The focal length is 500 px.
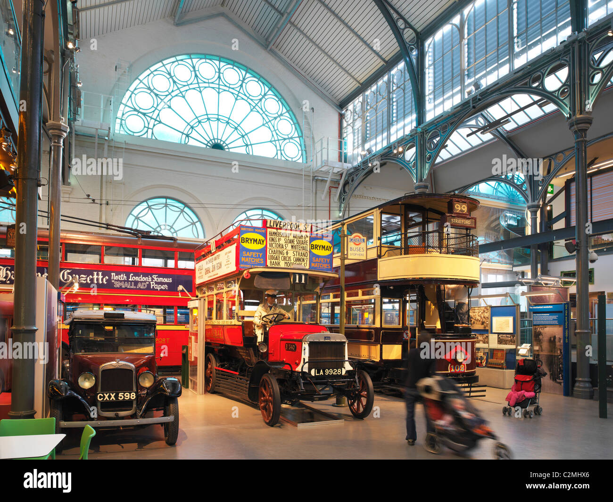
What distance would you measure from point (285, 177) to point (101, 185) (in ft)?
30.1

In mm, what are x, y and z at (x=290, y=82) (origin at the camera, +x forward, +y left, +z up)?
(27578, 865, 9244)

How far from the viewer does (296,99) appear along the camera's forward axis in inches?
1085

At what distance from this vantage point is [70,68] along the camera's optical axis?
1351cm

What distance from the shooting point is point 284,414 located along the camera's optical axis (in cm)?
1003

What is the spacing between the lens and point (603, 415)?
9953 millimetres

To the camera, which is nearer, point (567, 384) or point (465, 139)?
point (567, 384)

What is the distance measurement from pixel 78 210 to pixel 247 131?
9273mm

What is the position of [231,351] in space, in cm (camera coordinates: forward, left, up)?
(1203, 180, -241)

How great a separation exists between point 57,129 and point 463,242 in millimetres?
10081

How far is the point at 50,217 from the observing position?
39.3 feet

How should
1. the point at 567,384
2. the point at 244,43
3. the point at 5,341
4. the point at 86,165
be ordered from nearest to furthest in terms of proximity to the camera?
1. the point at 5,341
2. the point at 567,384
3. the point at 86,165
4. the point at 244,43

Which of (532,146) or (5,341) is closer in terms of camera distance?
(5,341)

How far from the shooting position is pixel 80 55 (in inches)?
884

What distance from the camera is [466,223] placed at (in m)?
12.7

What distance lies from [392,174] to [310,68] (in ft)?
24.1

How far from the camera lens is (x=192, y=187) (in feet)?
79.8

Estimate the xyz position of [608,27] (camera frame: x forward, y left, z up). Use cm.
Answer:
(1255, -751, 557)

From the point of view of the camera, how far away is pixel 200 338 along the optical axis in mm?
12508

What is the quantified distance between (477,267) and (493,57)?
10115 mm

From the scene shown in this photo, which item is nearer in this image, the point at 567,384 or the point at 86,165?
the point at 567,384

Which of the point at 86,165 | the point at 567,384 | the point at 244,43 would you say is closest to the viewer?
the point at 567,384

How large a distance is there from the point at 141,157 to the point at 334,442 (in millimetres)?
18939
